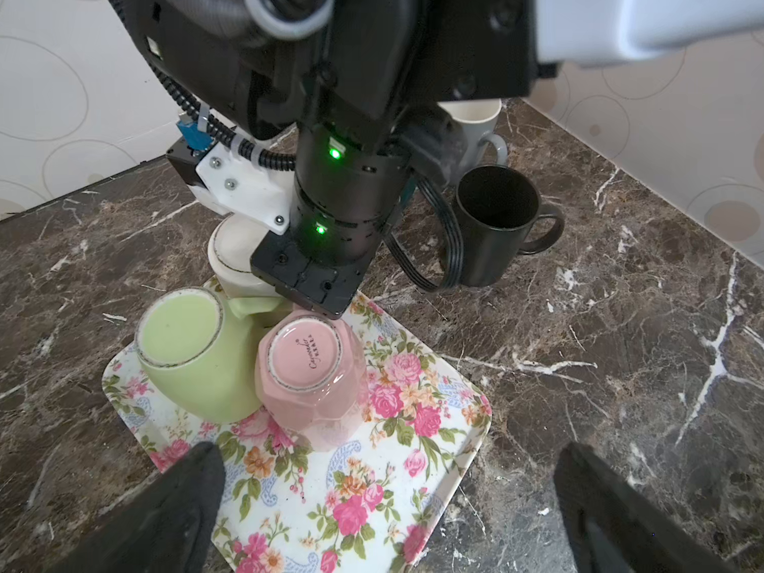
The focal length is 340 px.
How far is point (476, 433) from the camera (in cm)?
29.8
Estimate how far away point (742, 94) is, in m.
0.411
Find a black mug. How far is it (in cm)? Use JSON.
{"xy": [500, 206], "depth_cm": 36.4}
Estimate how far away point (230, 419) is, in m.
0.283
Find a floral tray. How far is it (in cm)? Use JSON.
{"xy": [347, 508], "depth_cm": 27.1}
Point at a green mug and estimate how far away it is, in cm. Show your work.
Location: (198, 333)
Edges: (188, 411), (216, 293)
Apparent span = √((216 - 188)² + (411 - 293)²) = 121 px
Physical span ≈ 8.6 cm
Depth = focal length × physical span / apparent span = 340 × 8.6 / 121 = 24.2 cm
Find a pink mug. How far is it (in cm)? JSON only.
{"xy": [310, 364], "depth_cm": 21.7}
